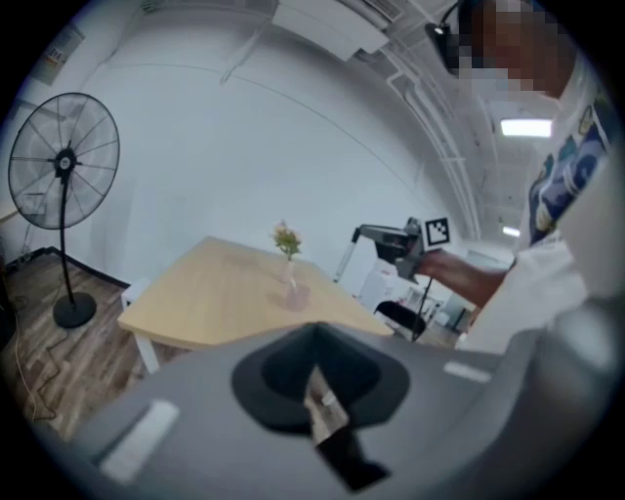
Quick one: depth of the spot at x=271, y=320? I'd say 44.6 cm.
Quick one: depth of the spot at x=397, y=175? I'd say 168.8 cm.
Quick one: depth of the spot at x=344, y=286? I'd say 176.1 cm.
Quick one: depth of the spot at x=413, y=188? I'd say 189.0 cm.
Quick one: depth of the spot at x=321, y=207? I'd say 136.6 cm.
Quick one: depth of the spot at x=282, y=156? I'd say 110.0 cm.
